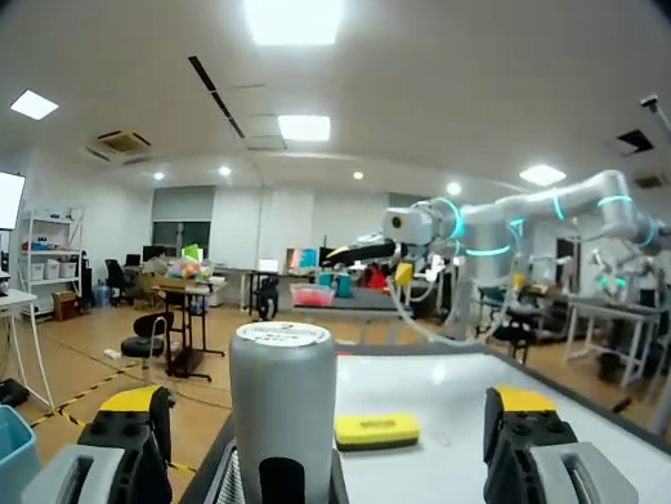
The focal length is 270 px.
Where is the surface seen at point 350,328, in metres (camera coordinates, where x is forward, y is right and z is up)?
(3.700, 0.218, -1.058)

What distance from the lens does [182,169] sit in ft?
13.206

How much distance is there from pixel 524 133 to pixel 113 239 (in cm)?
667.9

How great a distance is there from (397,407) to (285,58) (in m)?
2.408

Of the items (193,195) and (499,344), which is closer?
(499,344)

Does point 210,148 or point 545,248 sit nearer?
point 210,148

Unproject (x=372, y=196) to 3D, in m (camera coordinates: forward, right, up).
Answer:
(5.089, 0.708, 1.057)

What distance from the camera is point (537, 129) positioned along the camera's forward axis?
88.21 inches

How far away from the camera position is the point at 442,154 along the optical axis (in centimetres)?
352.5

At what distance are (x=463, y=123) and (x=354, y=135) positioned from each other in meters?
1.375

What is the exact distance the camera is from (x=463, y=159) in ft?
11.632

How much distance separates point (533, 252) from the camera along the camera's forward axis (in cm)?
455.1

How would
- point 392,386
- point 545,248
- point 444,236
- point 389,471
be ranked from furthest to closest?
1. point 545,248
2. point 444,236
3. point 392,386
4. point 389,471

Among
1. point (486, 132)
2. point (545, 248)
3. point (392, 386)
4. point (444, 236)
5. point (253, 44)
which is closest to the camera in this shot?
point (392, 386)

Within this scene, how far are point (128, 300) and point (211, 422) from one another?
14.074 feet

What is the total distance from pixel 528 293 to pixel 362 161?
9.558 feet

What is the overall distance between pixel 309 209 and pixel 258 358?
194.86 inches

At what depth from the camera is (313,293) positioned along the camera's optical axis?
5.021 ft

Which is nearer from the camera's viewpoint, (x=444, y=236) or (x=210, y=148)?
(x=444, y=236)

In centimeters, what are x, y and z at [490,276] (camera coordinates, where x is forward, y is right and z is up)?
(52.2, 33.5, -4.7)

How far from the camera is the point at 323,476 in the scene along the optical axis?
101mm

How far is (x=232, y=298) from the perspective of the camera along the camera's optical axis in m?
4.823

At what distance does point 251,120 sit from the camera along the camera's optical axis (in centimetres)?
288.2
